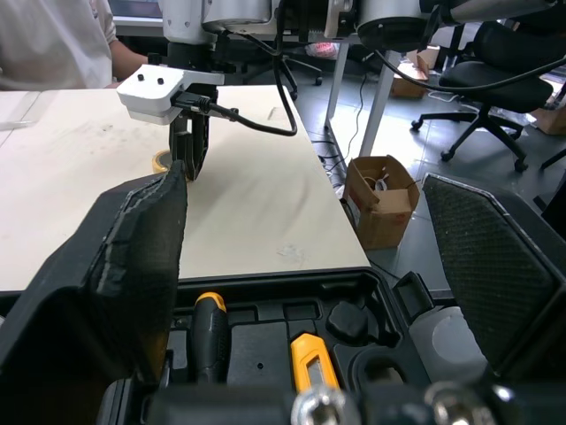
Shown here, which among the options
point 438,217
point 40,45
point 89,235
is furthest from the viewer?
point 40,45

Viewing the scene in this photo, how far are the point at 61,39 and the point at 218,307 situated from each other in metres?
0.762

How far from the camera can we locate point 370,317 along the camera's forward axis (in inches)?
10.80

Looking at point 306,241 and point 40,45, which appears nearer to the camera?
point 306,241

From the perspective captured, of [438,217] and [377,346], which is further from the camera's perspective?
[377,346]

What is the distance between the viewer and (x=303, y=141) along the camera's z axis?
1.777ft

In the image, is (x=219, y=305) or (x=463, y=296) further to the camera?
(x=219, y=305)

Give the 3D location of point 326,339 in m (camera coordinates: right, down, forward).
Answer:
(0.031, 0.093, 0.254)

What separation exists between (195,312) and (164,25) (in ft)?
0.827

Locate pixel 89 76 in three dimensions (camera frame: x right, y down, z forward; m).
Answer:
(-0.454, -0.316, 0.808)

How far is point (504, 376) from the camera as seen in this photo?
67 mm

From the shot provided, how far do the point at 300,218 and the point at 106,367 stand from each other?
0.330 meters

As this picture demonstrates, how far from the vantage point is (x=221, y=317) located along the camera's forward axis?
25.9cm

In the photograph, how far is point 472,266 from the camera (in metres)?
0.075

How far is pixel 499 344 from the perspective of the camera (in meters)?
0.068

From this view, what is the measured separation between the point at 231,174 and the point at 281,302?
0.214 m

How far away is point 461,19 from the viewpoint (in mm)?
288

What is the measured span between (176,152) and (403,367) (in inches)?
11.93

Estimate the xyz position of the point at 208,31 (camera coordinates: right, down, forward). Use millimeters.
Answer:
(-68, -161, 310)

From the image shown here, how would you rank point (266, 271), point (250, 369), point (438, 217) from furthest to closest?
point (266, 271)
point (250, 369)
point (438, 217)

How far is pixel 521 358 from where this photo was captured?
0.064 meters

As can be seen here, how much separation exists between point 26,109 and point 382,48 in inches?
25.36

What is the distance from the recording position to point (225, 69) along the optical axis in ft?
1.158
